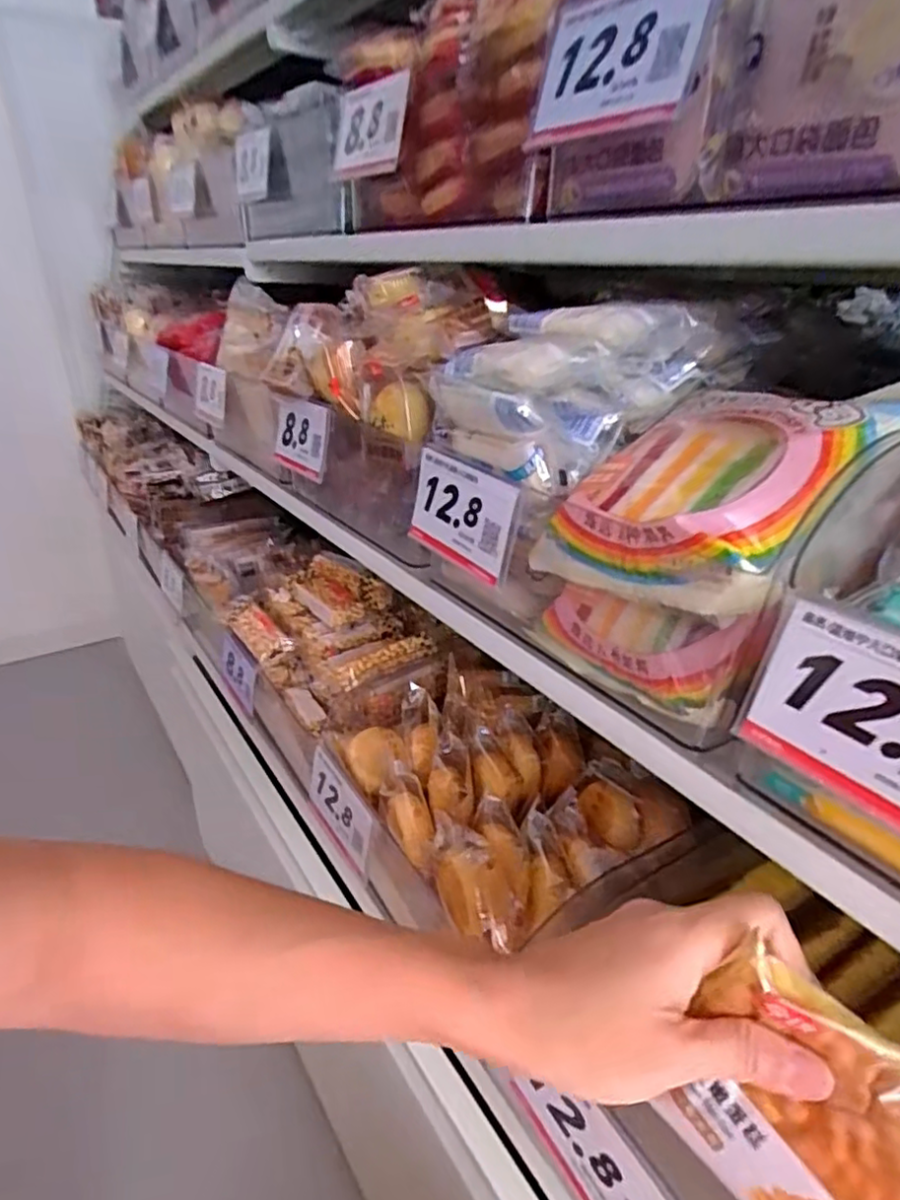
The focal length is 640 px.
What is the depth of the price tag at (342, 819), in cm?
50.4
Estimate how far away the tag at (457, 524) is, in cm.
40.2
